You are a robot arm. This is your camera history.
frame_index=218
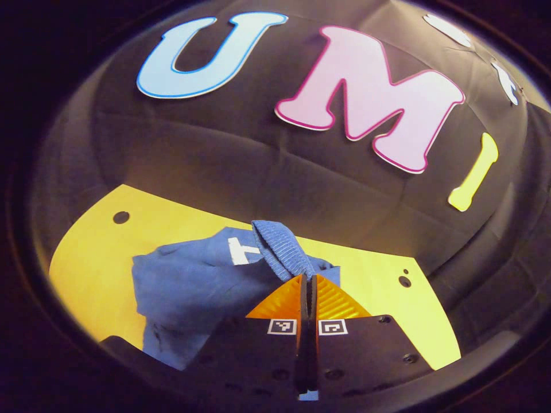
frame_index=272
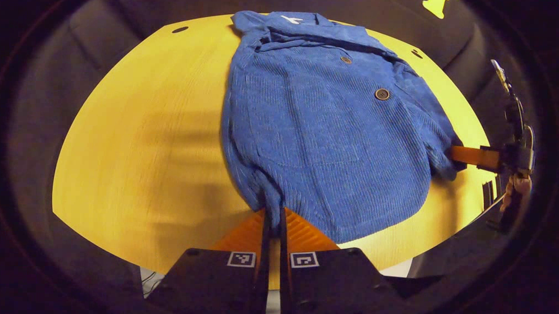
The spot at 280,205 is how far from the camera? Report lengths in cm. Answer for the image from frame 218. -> 44.0 cm.
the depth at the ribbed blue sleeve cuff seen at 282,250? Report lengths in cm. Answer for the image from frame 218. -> 16.3 cm.
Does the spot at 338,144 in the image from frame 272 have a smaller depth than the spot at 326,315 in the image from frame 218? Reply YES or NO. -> NO.
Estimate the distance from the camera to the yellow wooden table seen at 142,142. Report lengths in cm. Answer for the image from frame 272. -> 18.4 cm.
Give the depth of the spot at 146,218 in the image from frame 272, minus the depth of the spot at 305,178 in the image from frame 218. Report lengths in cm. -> -23.6 cm.
